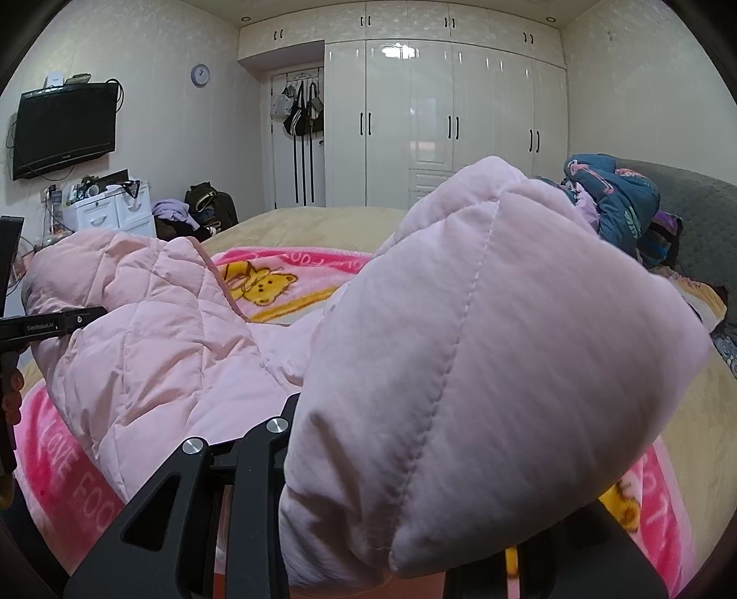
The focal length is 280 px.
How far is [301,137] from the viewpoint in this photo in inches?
110.95

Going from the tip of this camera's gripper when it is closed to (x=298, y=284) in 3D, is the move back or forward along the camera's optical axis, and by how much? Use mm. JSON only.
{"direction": "forward", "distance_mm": 502}

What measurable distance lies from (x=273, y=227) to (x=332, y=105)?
5.710ft

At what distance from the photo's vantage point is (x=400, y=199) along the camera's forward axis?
2475mm

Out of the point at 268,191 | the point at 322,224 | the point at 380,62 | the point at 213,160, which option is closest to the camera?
the point at 322,224

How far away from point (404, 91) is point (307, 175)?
154.3 cm

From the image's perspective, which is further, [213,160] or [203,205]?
[213,160]

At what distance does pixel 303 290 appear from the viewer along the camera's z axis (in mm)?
611

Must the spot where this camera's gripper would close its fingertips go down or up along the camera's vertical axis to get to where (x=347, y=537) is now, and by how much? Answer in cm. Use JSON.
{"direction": "down", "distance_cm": 2.0}

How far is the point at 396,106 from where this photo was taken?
205.8cm

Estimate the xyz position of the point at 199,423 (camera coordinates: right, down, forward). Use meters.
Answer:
(-0.083, 0.059, 0.112)

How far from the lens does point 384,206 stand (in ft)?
8.31

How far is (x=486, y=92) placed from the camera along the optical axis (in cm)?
183.5

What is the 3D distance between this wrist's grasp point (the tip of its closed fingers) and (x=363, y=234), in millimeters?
992

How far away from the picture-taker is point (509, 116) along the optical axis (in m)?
1.90

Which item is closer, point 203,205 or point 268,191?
point 203,205

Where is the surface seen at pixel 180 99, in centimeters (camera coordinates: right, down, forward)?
(-154.0, -167.0, 147.1)

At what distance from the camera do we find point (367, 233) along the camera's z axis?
3.578 ft

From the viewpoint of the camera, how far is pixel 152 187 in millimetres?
1516

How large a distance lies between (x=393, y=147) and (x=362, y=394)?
2618 millimetres

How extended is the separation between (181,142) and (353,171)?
5.237 feet

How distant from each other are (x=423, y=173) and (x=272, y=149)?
1895 millimetres

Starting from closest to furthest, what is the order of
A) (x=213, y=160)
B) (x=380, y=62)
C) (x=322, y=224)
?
1. (x=322, y=224)
2. (x=380, y=62)
3. (x=213, y=160)

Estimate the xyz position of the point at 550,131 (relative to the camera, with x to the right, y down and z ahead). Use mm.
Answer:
(1707, -1603, 1857)

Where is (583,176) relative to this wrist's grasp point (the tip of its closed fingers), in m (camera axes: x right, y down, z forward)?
(0.816, -0.515, 0.625)

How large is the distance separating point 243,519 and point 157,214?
76.70 inches

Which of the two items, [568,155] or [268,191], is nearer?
[568,155]
